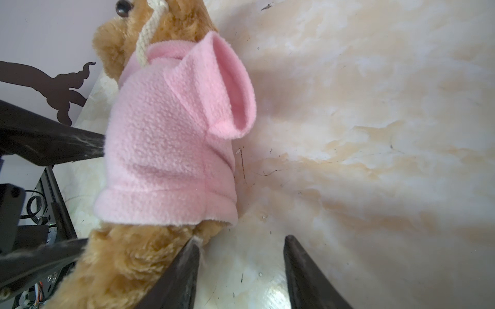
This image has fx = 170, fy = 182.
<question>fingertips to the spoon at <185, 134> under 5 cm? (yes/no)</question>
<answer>No spoon in view.</answer>
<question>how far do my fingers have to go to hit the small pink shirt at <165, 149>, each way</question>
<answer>Left by 3.9 cm, then up by 4.4 cm, then forward by 2.1 cm.</answer>
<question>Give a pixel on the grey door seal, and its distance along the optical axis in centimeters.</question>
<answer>Not in the image.</answer>
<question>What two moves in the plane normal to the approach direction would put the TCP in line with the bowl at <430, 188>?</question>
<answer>Not in frame.</answer>
